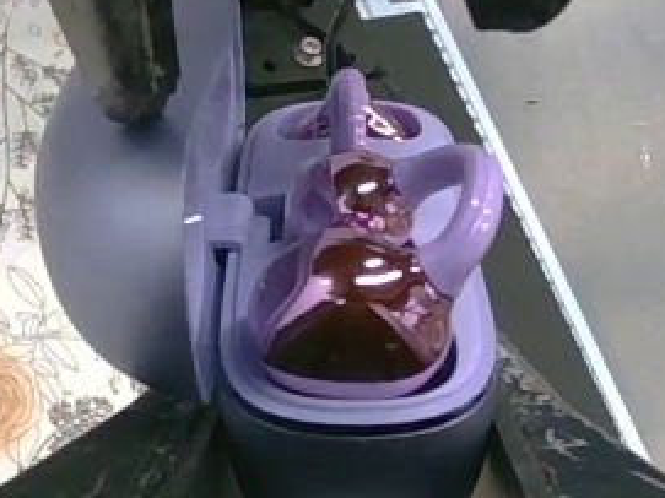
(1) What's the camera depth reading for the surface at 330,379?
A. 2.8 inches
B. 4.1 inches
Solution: B.
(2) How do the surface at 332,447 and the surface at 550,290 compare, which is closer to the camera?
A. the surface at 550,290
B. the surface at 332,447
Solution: B.
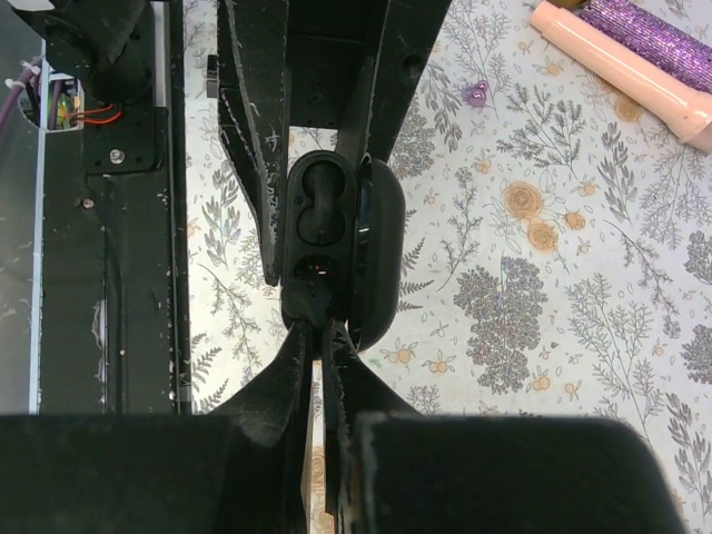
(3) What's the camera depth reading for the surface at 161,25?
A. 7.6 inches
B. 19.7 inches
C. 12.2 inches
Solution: B.
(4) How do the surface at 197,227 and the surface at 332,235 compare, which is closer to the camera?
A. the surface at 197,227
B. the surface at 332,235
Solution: B.
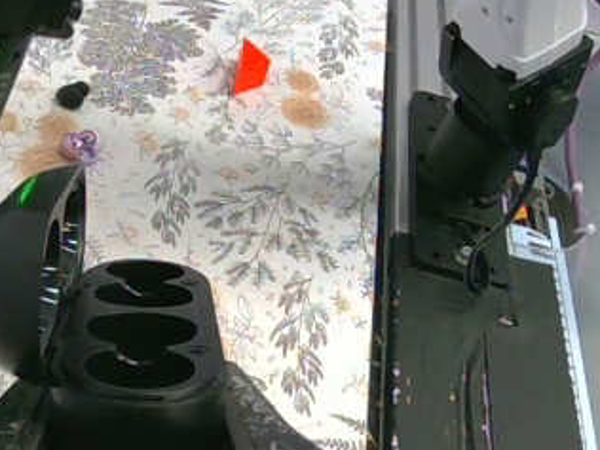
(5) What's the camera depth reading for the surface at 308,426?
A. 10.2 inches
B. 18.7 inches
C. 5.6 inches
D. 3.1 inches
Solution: B.
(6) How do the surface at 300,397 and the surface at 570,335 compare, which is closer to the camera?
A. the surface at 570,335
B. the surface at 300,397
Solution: B.
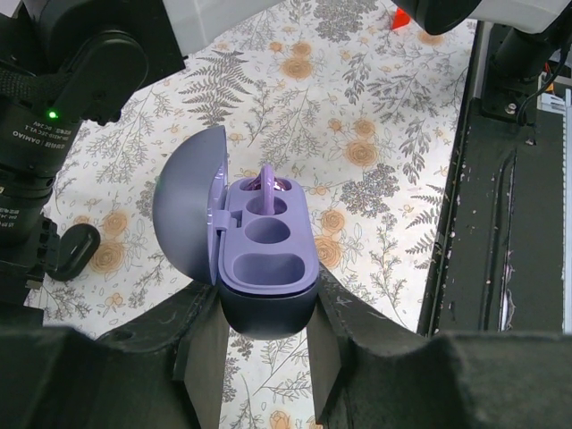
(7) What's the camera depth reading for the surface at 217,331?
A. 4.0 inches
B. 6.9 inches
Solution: A.
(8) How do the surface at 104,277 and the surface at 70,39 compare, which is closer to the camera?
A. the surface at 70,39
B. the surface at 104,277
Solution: A.
